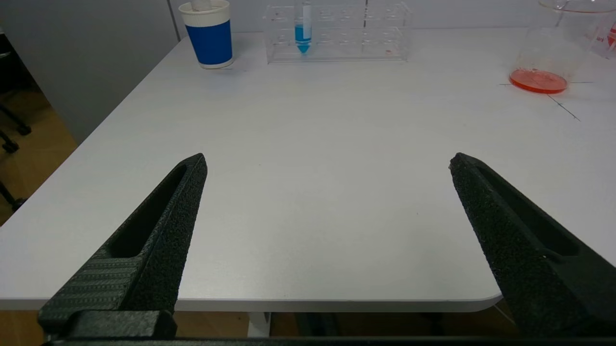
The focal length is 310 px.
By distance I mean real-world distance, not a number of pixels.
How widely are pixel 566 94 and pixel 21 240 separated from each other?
635 mm

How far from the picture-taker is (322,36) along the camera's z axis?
549 millimetres

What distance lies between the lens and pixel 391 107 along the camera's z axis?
0.404m

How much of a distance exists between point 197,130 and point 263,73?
17.7 centimetres

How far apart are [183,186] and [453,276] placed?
20.4 cm

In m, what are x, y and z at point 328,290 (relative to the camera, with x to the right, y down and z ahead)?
(0.017, 0.085, 0.219)

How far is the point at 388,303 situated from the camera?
21.3 centimetres

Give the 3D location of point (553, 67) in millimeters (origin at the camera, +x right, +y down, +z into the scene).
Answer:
(322, -133, 397)

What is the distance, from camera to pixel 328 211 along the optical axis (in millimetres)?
274

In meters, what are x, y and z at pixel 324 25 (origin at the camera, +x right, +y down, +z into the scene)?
(0.042, -0.311, 0.660)

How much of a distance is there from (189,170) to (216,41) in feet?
1.486

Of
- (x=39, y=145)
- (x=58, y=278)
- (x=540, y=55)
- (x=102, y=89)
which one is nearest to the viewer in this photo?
(x=58, y=278)

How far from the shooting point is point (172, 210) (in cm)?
9.0

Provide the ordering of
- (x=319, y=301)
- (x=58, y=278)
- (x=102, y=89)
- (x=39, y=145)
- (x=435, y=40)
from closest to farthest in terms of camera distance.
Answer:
1. (x=319, y=301)
2. (x=58, y=278)
3. (x=435, y=40)
4. (x=102, y=89)
5. (x=39, y=145)

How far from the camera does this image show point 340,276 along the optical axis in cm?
22.7

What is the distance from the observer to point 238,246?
0.250 metres

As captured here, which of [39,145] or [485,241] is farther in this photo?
[39,145]

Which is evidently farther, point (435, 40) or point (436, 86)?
point (435, 40)

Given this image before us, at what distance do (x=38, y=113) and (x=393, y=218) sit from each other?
253.7cm

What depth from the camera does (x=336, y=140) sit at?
35.4 centimetres

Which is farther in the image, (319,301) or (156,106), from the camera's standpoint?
(156,106)

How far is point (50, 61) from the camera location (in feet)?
2.515

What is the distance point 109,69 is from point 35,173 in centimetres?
122.1
